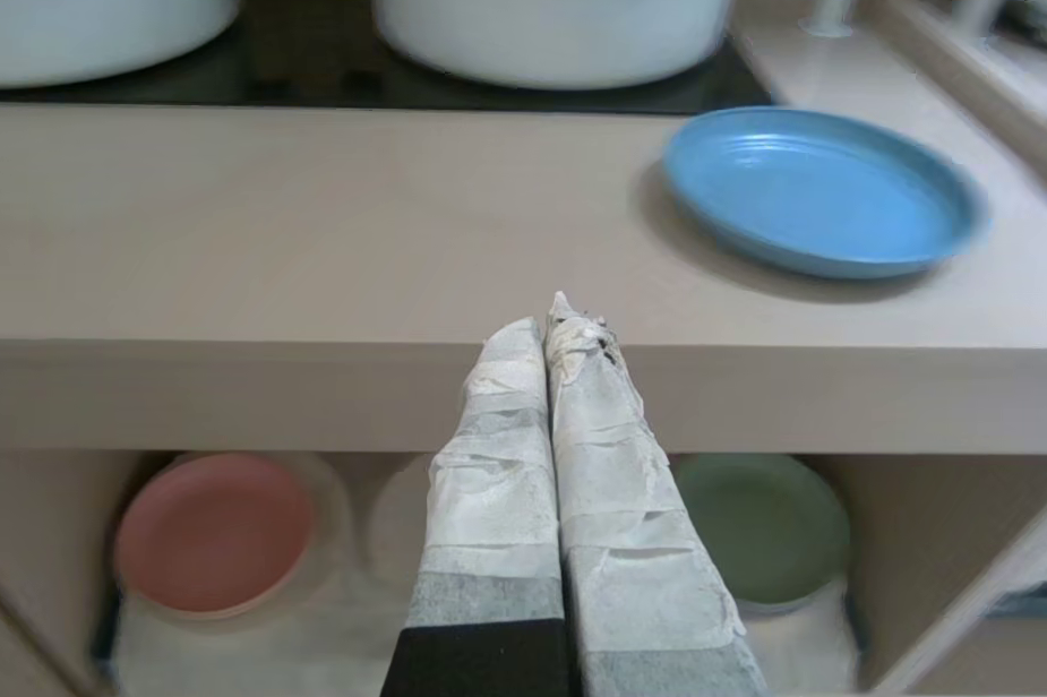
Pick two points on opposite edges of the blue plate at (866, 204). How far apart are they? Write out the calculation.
Real span ~ 19.2 cm
Opposite edges: (660, 161), (981, 228)
Span in the image = sqrt((981 - 660)**2 + (228 - 161)**2) = 328 px
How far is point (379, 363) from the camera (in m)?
0.38
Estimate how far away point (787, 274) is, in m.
0.42
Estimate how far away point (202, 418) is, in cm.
41.1
